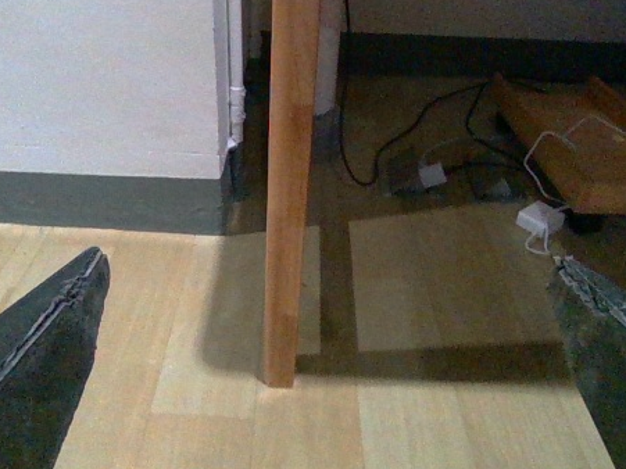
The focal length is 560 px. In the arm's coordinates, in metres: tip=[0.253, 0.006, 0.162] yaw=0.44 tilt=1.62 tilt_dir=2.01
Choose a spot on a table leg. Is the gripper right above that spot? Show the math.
Table leg: at (299, 92)
Spot straight below the gripper: below the picture
Offset right in the picture: about 0.012 m
Offset up in the picture: about 0.349 m
Picture right, in the arm's axes = (cos(yaw), sin(yaw)) = (cos(0.44), sin(0.44)) = (0.905, 0.426)
Picture up, in the arm's axes = (-sin(yaw), cos(yaw)) = (-0.426, 0.905)
Move = offset right * picture right + offset up * picture up = 0.012 * (0.905, 0.426) + 0.349 * (-0.426, 0.905) = (-0.138, 0.321) m
New position = tip + move = (0.253, 0.006) + (-0.138, 0.321) = (0.115, 0.327) m
Distance to move = sqrt((-0.138)^2 + 0.321^2) = 0.349 m
Lined up (within 0.02 m)? 0.349 >= 0.02, so no
